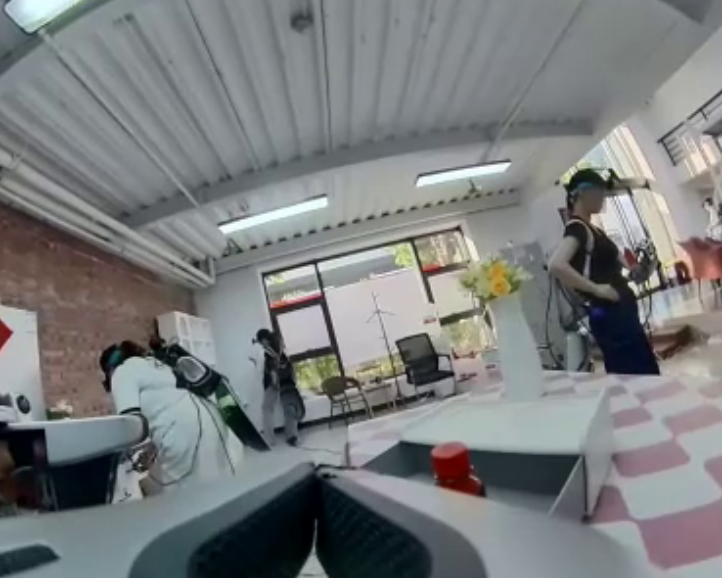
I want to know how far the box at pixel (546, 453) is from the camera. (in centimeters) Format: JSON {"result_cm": 25}
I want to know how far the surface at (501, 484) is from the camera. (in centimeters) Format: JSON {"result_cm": 29}
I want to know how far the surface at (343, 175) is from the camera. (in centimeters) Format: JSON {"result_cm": 342}
